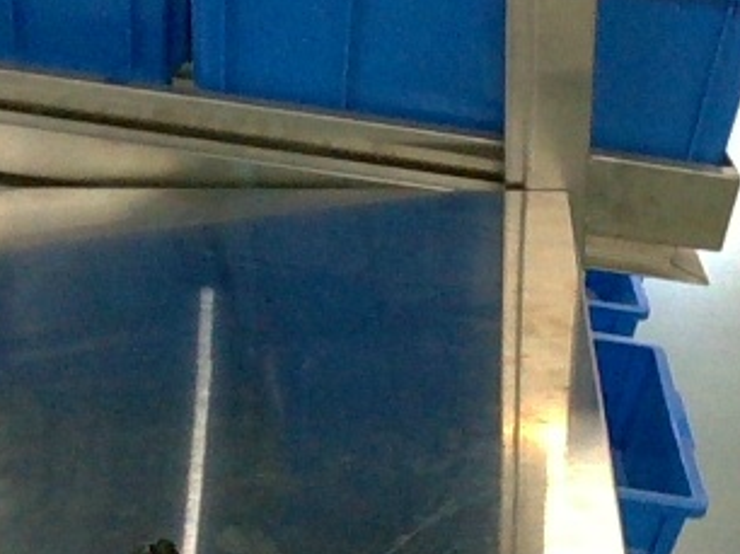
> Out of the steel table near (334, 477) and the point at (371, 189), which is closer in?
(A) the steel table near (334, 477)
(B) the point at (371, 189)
A
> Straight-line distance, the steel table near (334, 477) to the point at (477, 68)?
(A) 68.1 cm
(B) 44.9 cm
B
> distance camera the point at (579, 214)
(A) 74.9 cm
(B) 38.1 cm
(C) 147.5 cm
A
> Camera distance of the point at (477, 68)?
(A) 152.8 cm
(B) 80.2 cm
B
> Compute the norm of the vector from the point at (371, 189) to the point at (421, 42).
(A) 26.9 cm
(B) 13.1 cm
B
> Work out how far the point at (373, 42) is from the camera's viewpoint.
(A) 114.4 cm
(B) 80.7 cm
B
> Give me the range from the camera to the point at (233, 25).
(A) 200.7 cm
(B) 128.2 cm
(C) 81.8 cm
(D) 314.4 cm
C
